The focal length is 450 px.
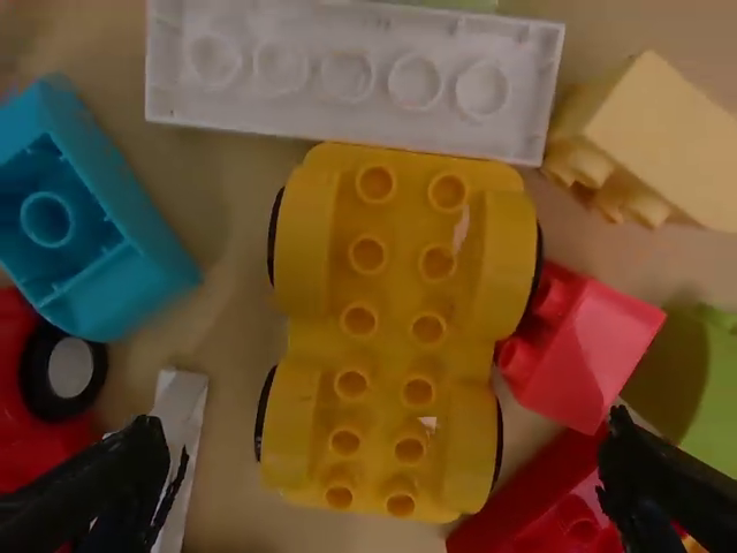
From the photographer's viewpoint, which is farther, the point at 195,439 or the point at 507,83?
the point at 195,439

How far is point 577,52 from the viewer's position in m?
0.116

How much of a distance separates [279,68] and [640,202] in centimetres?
8.9

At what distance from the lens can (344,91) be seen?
11.0cm

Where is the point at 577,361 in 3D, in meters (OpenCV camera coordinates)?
(0.046, 0.019, 0.104)

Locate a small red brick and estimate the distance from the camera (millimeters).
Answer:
(593,357), 104 millimeters

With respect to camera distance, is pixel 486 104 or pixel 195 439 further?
pixel 195 439

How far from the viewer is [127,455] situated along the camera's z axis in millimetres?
79

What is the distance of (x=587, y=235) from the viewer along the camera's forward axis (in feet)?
0.415

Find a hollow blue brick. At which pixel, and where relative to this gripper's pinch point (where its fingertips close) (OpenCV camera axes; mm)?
(115, 248), offset (-64, -42, 13)

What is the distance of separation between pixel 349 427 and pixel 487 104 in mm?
88

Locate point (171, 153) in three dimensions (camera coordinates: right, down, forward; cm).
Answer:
(-5.8, -3.6, 12.6)

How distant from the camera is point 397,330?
11.3cm

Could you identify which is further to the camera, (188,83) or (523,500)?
(523,500)

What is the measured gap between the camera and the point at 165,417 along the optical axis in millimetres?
120

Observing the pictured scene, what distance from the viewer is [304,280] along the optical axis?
0.103 m

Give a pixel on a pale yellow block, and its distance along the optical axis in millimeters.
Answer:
[662,138], 92 millimeters

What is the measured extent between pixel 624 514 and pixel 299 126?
4.31 inches

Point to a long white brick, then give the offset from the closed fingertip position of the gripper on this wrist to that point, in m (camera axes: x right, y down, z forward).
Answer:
[346, 35], offset (-0.008, -0.092, 0.010)

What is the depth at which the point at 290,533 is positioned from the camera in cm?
15.1

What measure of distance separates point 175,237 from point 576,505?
5.30 inches
